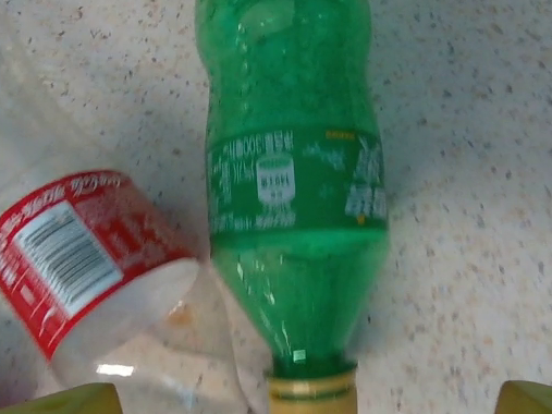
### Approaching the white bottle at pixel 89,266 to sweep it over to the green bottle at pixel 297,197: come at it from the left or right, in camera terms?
left

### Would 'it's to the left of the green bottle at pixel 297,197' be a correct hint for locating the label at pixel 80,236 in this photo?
yes

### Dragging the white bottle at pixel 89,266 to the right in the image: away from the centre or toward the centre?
toward the centre

